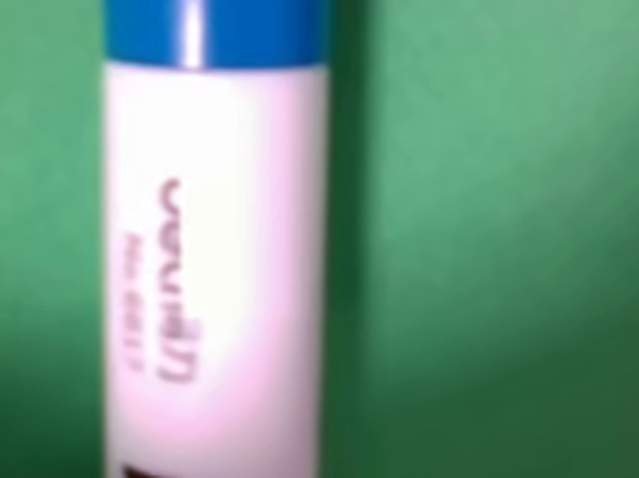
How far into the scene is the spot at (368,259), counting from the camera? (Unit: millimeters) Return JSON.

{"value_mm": 116}

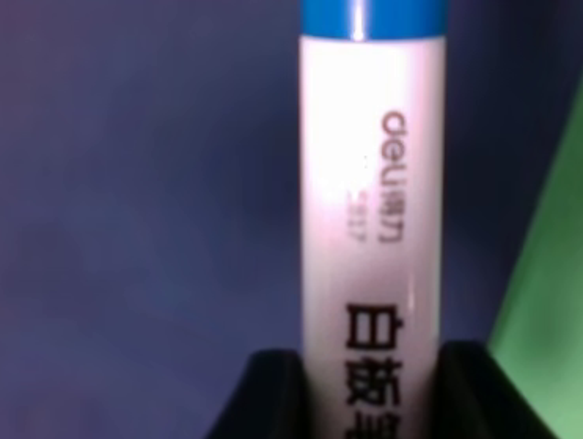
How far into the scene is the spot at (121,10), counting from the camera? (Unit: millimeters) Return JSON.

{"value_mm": 170}

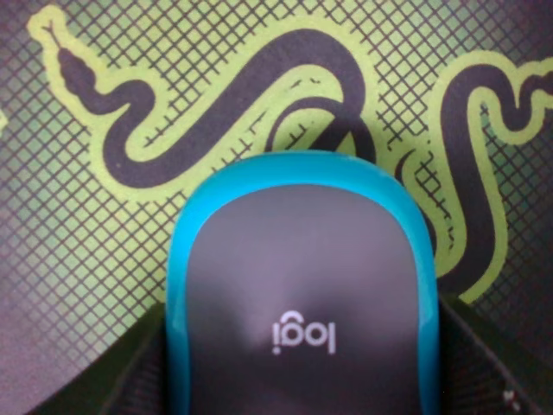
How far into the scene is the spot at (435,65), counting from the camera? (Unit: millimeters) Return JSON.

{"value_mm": 143}

